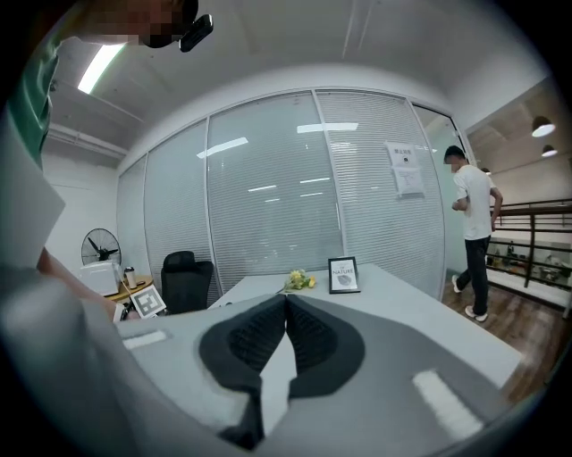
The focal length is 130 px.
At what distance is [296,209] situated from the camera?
100.6cm

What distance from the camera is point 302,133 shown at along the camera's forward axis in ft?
3.259

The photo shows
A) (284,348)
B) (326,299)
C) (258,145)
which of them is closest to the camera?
(284,348)

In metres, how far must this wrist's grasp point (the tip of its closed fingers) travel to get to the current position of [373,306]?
0.541

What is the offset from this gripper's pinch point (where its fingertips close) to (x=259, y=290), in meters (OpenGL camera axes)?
(-0.155, -0.331, -0.660)

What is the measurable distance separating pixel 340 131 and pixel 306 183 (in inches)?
22.77

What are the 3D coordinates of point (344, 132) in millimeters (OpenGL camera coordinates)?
(499, 815, -957)

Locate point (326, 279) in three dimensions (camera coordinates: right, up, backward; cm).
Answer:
(25.0, -32.4, -78.2)

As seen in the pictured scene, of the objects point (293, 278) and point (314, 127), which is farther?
point (314, 127)

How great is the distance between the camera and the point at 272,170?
1.024m

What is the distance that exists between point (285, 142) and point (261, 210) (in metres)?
0.605

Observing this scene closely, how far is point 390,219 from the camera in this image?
92.1 cm

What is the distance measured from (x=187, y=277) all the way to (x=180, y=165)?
1130 millimetres

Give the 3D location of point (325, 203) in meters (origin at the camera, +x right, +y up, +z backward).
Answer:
(0.297, 0.178, -0.980)

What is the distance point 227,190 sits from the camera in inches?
42.13

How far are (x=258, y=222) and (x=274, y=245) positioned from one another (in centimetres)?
21.6

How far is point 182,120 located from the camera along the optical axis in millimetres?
1155

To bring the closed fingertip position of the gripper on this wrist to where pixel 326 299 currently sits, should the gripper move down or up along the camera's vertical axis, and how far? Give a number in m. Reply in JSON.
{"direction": "down", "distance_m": 0.281}

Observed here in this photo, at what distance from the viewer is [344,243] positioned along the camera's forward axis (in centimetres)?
95.8

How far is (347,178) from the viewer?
37.81 inches

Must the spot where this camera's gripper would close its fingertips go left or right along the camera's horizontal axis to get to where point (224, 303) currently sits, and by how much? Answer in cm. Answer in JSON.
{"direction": "left", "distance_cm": 31.4}

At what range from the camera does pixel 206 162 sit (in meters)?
1.092

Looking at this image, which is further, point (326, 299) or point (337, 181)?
point (337, 181)

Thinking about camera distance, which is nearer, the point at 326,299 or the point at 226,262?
the point at 326,299

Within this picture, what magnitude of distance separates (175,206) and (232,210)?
0.696m

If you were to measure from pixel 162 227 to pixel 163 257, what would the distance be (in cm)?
34.0

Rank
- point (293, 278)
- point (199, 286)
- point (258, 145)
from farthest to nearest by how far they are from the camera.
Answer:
point (258, 145)
point (199, 286)
point (293, 278)
